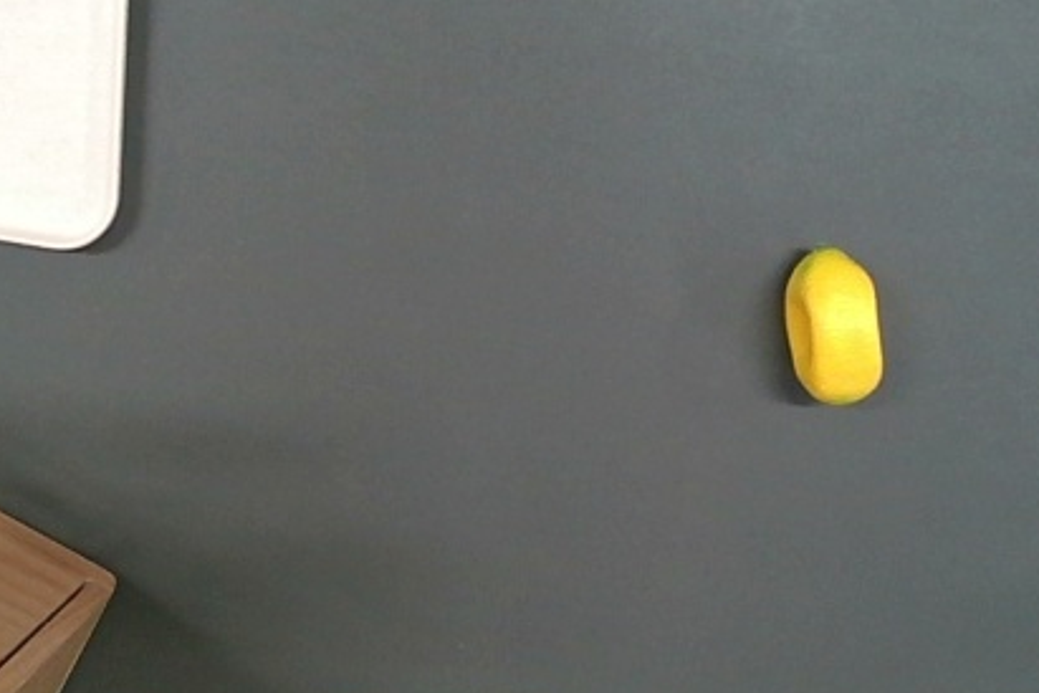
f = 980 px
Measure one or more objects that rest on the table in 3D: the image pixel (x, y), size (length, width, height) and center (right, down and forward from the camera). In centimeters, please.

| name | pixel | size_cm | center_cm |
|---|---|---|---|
| yellow object | [832, 330] | [7.7, 4.2, 5.0] | [16.5, -1.3, 54.1] |

